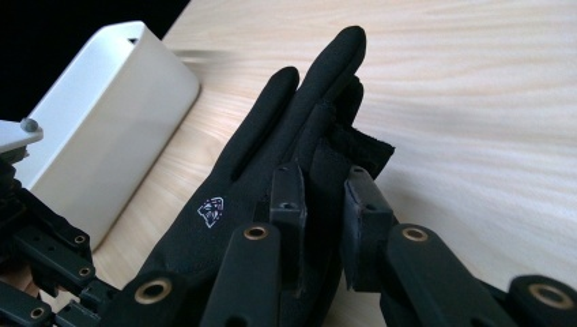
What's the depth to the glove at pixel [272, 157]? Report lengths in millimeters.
123 mm or so.

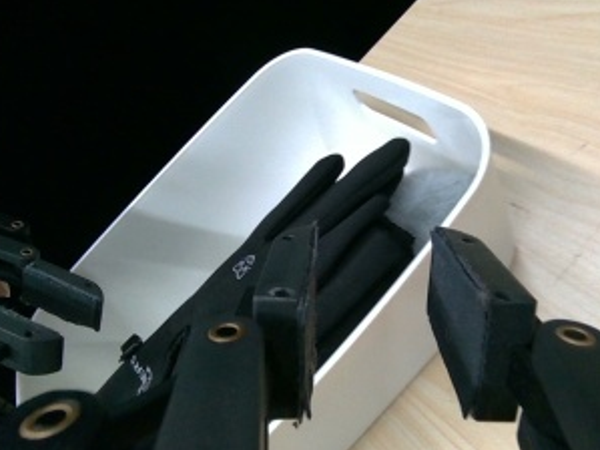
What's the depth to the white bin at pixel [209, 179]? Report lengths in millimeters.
324 mm or so.

